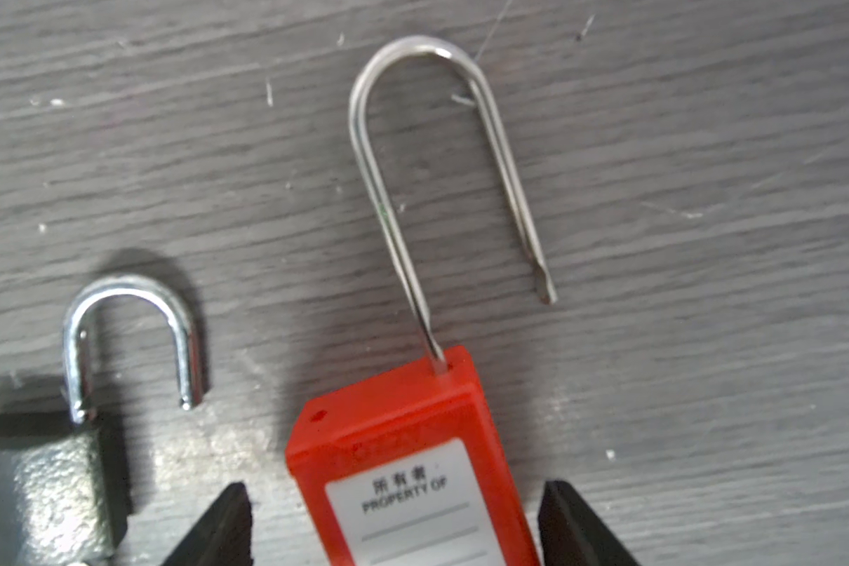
1. If a tool must reach the black padlock near (38,505) from the side facing the shackle near (412,46), is that right or left, from the camera's view?
right
2. Holding the gripper still, which way must the black padlock near (38,505) be shifted, right or left as the camera sees it, to end up at the gripper?
right
3. Scanning upward from the bottom edge of the image, which of the red padlock near (394,455) or the shackle near (412,46) do you hit first?
the red padlock
